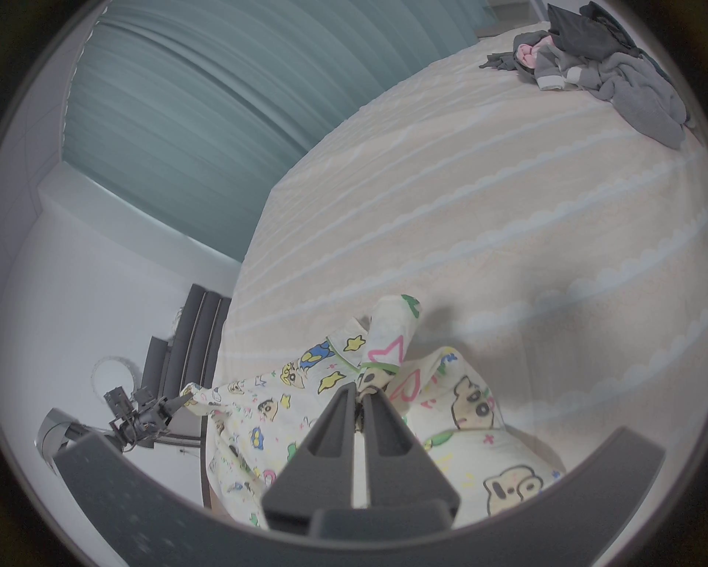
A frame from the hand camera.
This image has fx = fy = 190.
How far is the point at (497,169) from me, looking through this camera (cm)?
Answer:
The z-distance from the camera to the point at (497,169) is 17.4 cm.
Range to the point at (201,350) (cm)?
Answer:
In this image, the depth of the point at (201,350) is roughly 149.7 cm.
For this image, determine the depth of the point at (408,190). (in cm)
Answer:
In camera coordinates, the point at (408,190) has a depth of 26.0 cm.
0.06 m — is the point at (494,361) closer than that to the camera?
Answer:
Nope
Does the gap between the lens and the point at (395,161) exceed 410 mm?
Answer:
Nope
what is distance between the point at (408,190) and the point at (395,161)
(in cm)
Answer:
distance from the point at (408,190) to the point at (395,161) is roughly 10.5 cm
